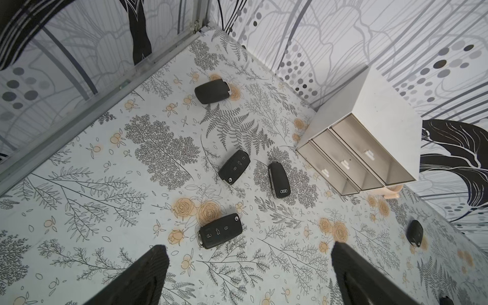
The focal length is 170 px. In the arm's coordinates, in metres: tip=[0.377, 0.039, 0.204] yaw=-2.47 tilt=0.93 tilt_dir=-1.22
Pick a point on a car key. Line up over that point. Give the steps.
Car key: at (217, 232)
Spot straight below the gripper: (197, 237)
Offset right in the image ~ 0.027 m
Offset up in the image ~ 0.007 m
Image right, in the arm's axes = (cos(yaw), sin(yaw)) = (cos(-2.47), sin(-2.47)) = (-0.783, -0.622)
Image up, in the arm's axes = (-sin(yaw), cos(yaw)) = (0.622, -0.783)
Move = offset right * image right + offset up * image up = 0.027 * (-0.783, -0.622) + 0.007 * (0.622, -0.783) = (-0.017, -0.022) m
Target = tip + move = (0.377, 0.039) + (-0.017, -0.022) = (0.360, 0.017) m
Distance to move = sqrt((-0.017)**2 + (-0.022)**2) = 0.028 m
Lined up before the move (within 0.02 m)? 0.028 >= 0.02, so no
